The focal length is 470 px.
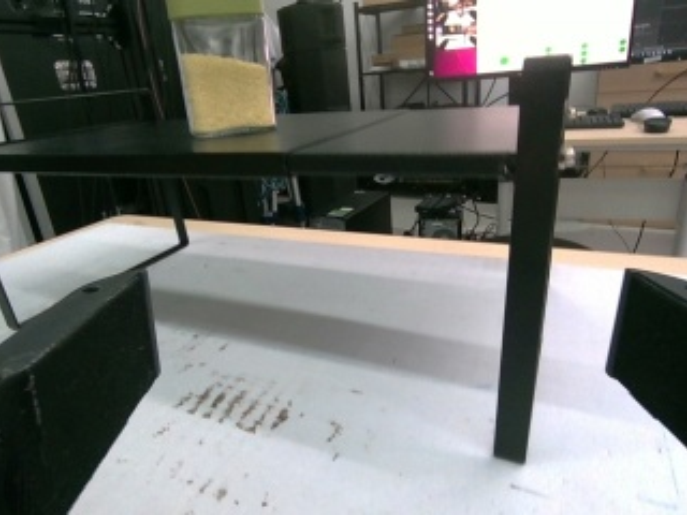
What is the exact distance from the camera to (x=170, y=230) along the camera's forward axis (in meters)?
0.618

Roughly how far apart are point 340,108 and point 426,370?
240.3 cm

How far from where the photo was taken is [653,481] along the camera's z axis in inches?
8.19

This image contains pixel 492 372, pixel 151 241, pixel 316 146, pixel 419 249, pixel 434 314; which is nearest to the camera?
pixel 316 146

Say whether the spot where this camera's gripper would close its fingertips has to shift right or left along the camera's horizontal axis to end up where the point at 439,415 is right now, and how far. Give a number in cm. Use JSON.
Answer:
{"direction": "right", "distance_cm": 4.5}

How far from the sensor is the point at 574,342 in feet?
1.023

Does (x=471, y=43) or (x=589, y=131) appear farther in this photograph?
(x=471, y=43)

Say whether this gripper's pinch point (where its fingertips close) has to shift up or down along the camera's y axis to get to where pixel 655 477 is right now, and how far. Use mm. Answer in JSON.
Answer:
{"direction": "down", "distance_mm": 93}

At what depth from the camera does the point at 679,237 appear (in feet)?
4.942

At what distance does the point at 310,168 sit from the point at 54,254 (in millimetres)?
494

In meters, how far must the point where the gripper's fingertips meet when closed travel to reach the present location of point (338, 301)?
0.282

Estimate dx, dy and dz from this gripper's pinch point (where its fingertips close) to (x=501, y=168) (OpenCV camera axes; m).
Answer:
(0.054, -0.041, 0.070)

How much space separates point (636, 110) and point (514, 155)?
1551 mm

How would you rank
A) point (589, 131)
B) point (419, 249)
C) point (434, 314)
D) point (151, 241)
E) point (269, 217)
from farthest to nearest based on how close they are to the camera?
point (269, 217)
point (589, 131)
point (151, 241)
point (419, 249)
point (434, 314)

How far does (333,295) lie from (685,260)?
1.069ft

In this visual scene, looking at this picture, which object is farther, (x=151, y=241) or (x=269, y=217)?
(x=269, y=217)

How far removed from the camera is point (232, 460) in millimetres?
238

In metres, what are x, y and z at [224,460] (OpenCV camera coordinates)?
(-0.061, 0.105, 0.239)

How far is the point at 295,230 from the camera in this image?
0.587 meters

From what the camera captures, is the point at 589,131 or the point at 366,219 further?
the point at 366,219

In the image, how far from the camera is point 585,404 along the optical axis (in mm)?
256

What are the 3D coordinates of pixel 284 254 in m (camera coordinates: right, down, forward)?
(-0.064, -0.003, 0.503)

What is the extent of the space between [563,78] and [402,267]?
300 millimetres

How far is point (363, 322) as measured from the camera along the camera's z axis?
35.7 centimetres

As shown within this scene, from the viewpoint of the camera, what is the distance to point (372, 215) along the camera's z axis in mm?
1850

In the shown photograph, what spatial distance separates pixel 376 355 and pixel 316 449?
0.089 meters

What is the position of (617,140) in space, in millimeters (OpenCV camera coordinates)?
(678, -290, 1156)
